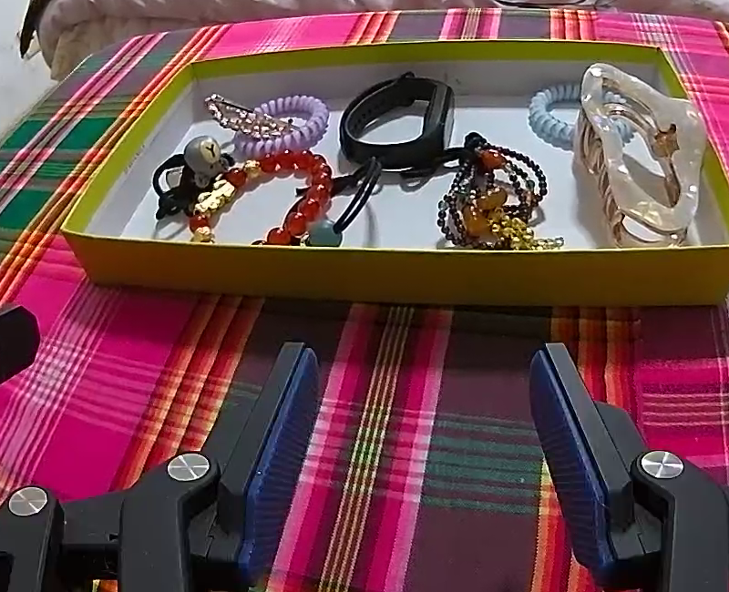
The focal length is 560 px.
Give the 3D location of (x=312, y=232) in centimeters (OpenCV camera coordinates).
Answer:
(-2.1, -2.5, 22.3)

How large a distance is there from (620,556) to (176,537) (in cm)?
6.0

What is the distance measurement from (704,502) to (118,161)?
0.28 metres

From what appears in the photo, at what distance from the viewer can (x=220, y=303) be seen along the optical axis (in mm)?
230

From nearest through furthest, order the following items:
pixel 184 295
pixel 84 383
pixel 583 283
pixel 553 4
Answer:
1. pixel 583 283
2. pixel 84 383
3. pixel 184 295
4. pixel 553 4

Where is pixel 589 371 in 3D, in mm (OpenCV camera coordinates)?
(77, 28, 182)

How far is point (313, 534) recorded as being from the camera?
16.4cm

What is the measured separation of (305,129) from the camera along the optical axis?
0.919ft

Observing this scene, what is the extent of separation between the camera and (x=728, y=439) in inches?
6.08

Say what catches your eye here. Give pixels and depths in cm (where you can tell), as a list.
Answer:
- red bead bracelet (279,190)
- plaid tablecloth (443,518): 16.1 cm
- shallow yellow-green box (406,280): 19.8 cm
- blue spiral tie (548,122)
- purple spiral hair tie (288,122)
- black band (397,117)

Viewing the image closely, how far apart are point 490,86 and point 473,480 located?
212 mm

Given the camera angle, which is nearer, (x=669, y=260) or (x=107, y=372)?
(x=669, y=260)

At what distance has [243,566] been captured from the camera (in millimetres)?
71

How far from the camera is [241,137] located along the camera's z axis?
28.6 centimetres

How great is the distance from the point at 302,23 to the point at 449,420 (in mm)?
341

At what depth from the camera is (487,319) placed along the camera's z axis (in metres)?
0.20

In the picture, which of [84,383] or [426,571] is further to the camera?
[84,383]

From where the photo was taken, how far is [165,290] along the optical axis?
0.787ft
